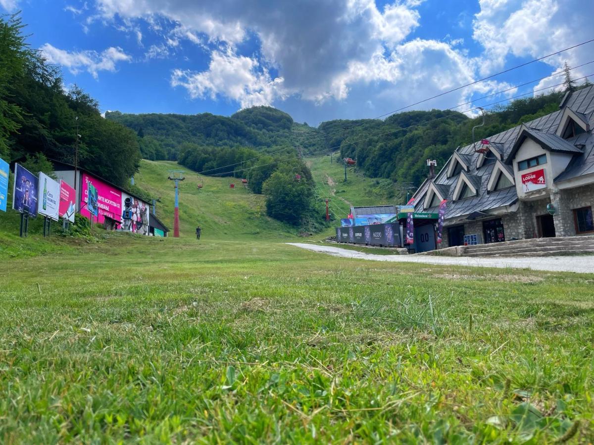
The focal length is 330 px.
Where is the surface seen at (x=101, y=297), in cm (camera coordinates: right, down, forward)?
(-297, 114, 502)

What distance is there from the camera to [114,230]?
34469mm

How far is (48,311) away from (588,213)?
24.8m

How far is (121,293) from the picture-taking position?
5.37m

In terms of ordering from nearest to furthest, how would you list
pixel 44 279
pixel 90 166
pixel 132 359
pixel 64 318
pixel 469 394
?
1. pixel 469 394
2. pixel 132 359
3. pixel 64 318
4. pixel 44 279
5. pixel 90 166

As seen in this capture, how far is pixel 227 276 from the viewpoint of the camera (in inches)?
342

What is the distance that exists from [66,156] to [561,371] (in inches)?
1804

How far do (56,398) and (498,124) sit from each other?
67661 millimetres

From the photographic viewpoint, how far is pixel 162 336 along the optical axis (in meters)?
2.59

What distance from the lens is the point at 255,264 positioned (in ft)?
51.2

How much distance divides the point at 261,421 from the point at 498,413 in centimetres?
107

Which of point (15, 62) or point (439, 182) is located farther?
point (439, 182)

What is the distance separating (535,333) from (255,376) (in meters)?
2.55

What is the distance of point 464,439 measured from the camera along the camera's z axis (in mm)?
1288

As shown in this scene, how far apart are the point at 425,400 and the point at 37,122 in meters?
44.4

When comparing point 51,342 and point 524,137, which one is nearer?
point 51,342

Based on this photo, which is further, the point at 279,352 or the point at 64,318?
the point at 64,318

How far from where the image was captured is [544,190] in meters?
20.4

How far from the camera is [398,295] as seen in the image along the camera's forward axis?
15.5 feet

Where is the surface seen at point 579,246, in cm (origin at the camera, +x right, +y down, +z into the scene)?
(1338, 116, 1567)

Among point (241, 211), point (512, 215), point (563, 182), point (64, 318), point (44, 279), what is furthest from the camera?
point (241, 211)

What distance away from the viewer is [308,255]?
79.0 feet

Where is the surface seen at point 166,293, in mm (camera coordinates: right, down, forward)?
(-1987, 1090, 5047)
